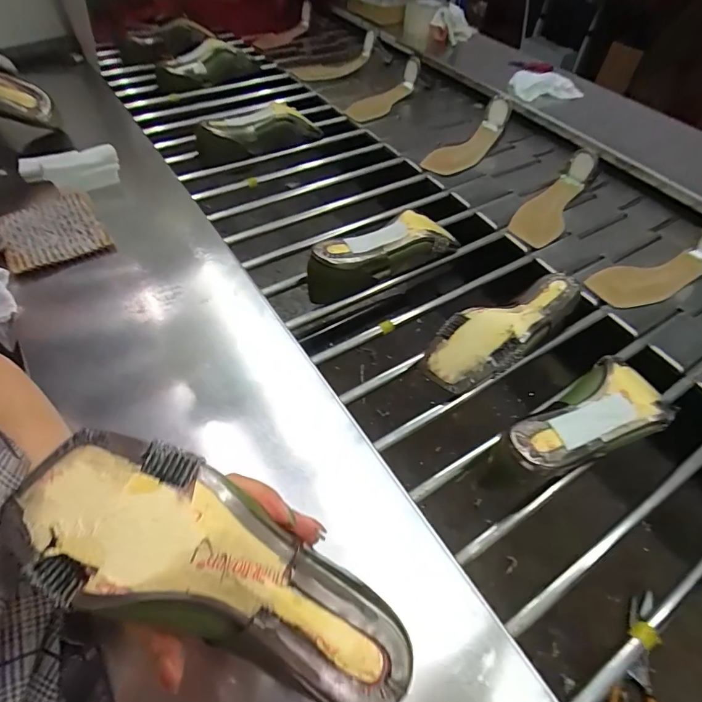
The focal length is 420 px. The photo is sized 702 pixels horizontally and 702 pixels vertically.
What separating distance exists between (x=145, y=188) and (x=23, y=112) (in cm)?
18.2

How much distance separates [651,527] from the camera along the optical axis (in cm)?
57.7

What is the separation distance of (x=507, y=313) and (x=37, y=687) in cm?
49.4

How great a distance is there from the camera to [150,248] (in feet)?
2.97

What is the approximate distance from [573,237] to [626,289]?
12.0cm

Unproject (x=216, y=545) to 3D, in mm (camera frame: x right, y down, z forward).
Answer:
(-66, 96, 208)

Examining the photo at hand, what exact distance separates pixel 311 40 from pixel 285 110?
447 millimetres

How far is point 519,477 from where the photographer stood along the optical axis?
0.39 meters

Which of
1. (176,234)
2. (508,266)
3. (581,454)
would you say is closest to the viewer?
(581,454)

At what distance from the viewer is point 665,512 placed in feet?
1.88

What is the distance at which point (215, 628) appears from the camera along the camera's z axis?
21.6cm

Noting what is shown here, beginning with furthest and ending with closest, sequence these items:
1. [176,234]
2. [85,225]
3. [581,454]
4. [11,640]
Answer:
1. [176,234]
2. [85,225]
3. [581,454]
4. [11,640]

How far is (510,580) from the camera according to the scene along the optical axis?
536 mm

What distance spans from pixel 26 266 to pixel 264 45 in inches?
34.32

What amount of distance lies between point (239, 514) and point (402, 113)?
90.0cm

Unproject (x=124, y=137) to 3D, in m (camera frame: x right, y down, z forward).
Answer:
(-0.381, -0.359, 0.705)

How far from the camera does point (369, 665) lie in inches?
8.72

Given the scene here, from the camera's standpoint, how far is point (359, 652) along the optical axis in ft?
0.73

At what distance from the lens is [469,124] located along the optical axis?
2.726 ft

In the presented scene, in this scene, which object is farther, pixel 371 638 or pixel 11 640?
pixel 11 640

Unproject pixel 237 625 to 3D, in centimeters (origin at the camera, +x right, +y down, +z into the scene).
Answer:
(-5.8, 13.9, 21.3)

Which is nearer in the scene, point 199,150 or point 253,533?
point 253,533
